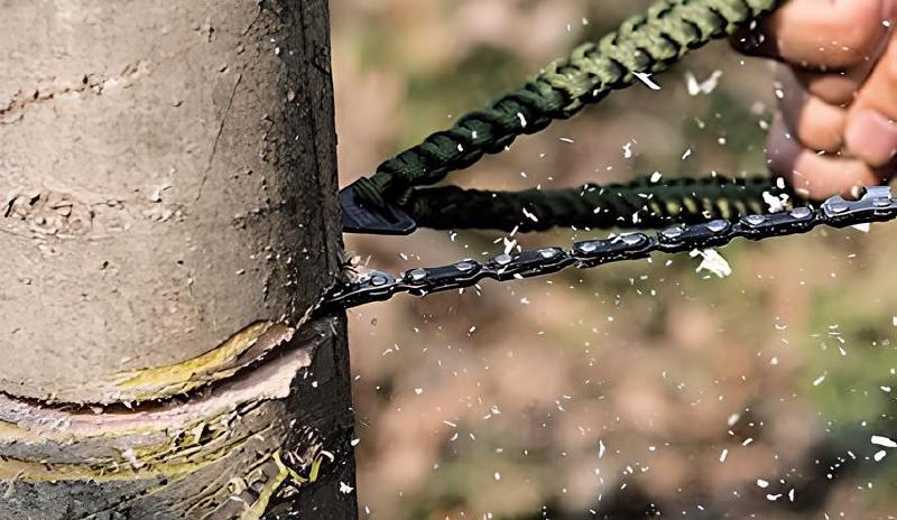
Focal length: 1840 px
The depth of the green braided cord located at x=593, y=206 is 23 inches.
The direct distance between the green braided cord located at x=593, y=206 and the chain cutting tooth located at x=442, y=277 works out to 6 inches.
